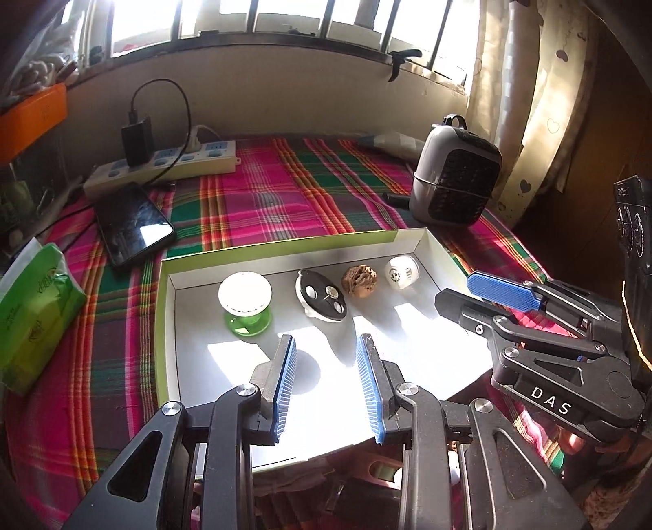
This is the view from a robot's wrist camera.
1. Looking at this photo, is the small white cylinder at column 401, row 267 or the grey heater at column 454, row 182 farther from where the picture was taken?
The grey heater is further away.
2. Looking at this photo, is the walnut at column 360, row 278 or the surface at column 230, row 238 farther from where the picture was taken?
The surface at column 230, row 238 is further away.
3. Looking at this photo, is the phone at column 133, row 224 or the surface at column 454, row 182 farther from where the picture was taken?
The surface at column 454, row 182 is further away.
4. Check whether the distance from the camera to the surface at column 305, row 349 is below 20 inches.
Yes
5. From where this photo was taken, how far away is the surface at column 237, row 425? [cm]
It's about 6.0 centimeters away.
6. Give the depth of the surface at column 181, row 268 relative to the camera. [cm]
I'd say 16.8 centimeters.
